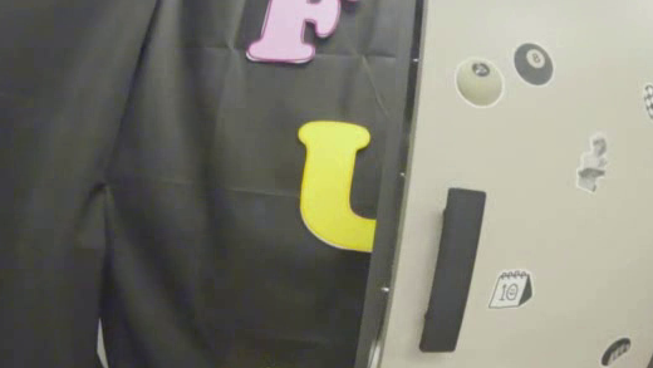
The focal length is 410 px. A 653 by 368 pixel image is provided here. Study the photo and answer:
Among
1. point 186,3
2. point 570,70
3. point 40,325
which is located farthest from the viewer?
point 186,3

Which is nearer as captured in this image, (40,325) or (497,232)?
(497,232)

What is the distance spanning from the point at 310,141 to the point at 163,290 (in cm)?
58.7

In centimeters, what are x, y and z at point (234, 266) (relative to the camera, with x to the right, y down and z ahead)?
(-22.9, 23.1, 94.9)

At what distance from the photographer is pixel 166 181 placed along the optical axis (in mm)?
977

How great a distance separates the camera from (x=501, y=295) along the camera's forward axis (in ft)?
1.231

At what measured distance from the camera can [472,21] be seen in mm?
380

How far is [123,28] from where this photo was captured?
955mm

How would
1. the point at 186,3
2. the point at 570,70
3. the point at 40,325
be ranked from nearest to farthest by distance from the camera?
1. the point at 570,70
2. the point at 40,325
3. the point at 186,3

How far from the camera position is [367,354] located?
424 mm

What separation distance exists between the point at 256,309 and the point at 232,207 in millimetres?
291

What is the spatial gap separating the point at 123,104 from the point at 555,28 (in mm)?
1044

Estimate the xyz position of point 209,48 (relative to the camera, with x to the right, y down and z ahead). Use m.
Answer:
(-0.330, -0.425, 1.019)

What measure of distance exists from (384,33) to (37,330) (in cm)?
122.6

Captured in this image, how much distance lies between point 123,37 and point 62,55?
0.222m

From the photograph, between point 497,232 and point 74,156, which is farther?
point 74,156

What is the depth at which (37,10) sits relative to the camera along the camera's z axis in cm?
68.5

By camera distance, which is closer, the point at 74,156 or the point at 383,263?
the point at 383,263

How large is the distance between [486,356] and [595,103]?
34.0 centimetres

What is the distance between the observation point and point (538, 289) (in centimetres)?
36.9

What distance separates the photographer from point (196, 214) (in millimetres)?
968

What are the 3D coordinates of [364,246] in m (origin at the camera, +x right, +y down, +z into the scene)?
(0.086, 0.161, 0.889)

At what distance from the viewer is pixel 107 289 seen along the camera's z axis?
0.965m
